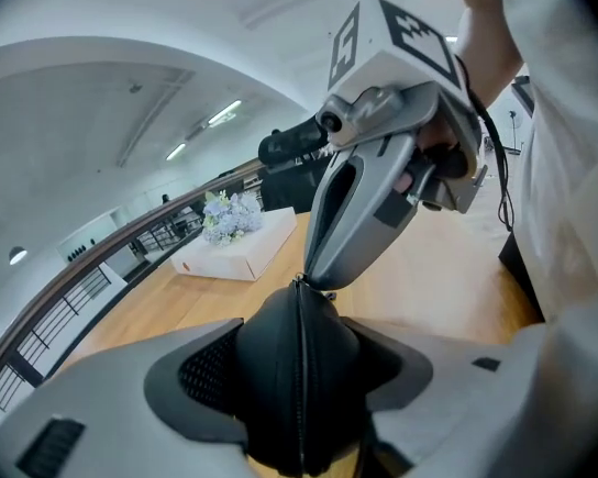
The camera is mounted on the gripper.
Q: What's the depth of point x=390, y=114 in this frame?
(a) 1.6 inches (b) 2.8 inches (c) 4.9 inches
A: b
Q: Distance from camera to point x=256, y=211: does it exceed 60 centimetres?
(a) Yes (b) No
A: b
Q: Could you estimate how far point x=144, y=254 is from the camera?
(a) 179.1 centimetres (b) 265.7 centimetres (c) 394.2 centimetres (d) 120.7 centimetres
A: c
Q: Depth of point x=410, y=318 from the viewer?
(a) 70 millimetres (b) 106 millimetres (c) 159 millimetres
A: c
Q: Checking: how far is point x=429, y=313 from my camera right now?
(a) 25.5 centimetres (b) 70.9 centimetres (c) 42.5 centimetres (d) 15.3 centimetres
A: d
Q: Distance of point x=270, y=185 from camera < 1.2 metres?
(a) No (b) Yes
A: b
